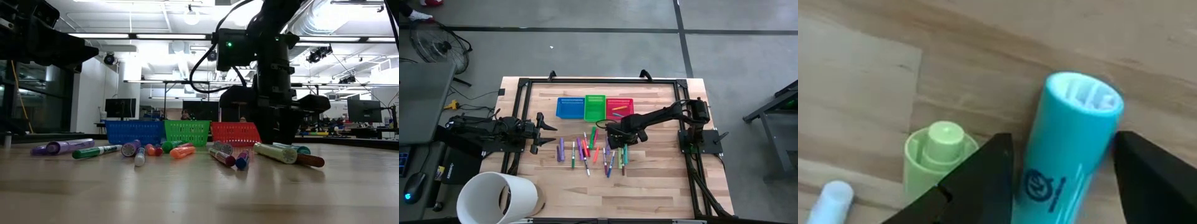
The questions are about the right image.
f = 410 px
What's the camera depth reading for the yellow-green marker at 933,154 in centimeters?
=> 10.8 cm
What's the camera depth reading for the spot at pixel 1192,172 in centimeters?
=> 7.8 cm
What's the camera depth reading for the teal marker at 1053,182 in centimeters?
=> 10.3 cm
